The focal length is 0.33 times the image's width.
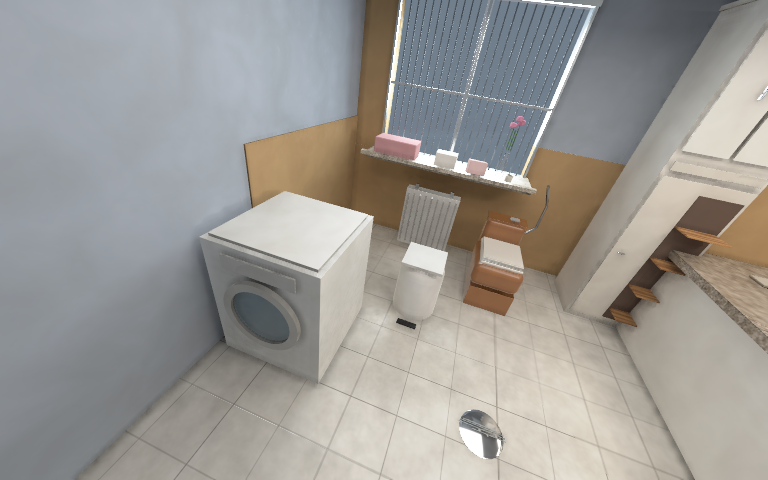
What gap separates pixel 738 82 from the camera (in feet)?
5.225

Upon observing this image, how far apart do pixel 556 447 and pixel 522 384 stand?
14.95 inches

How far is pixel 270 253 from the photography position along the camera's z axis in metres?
1.352

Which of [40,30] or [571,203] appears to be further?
[571,203]

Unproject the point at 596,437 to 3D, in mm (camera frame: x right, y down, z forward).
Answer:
(1320, 1227, 1711)

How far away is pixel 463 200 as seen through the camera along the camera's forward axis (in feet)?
10.113

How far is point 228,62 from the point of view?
137.4 centimetres

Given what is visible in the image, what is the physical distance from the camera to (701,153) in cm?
178.8

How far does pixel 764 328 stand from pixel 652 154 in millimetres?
1264

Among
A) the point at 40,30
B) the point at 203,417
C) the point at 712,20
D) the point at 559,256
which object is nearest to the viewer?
the point at 40,30

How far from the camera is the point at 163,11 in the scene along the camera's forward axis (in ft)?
3.463

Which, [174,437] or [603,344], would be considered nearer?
[174,437]

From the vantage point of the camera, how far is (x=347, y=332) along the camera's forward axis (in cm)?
210.8

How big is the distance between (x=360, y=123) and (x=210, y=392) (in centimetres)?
270.9

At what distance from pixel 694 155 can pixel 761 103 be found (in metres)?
0.352

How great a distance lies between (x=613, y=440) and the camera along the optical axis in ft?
5.610

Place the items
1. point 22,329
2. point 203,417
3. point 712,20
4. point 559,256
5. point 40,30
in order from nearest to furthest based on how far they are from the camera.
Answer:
point 40,30 < point 22,329 < point 203,417 < point 712,20 < point 559,256

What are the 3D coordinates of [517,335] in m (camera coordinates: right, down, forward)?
(1.126, 0.805, 2.322)

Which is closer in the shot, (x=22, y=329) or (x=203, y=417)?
(x=22, y=329)

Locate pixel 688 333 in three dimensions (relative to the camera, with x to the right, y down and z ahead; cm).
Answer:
(205.3, 63.0, 185.6)

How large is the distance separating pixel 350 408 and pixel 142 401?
1.106 meters

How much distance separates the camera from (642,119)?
228.6 centimetres

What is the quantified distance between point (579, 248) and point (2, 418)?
3726 millimetres
